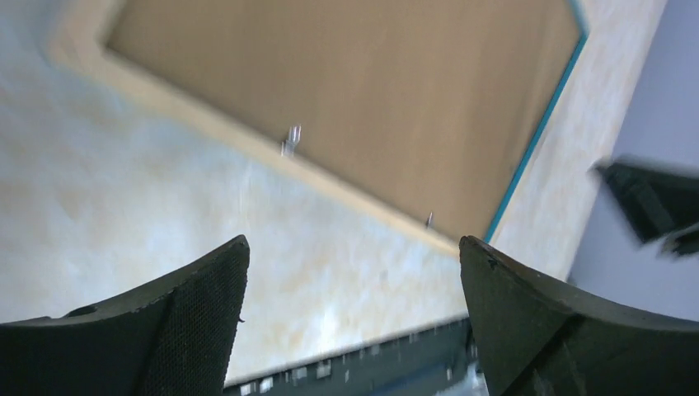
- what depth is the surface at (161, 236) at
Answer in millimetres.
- approx. 212mm
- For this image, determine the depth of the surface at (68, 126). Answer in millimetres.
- approx. 171mm
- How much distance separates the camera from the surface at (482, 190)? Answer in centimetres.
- approx. 41.6cm
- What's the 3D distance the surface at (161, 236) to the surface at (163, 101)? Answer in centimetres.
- approx. 7.9cm
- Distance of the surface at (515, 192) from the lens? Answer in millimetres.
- approx. 467mm
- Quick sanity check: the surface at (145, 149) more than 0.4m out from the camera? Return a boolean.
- false
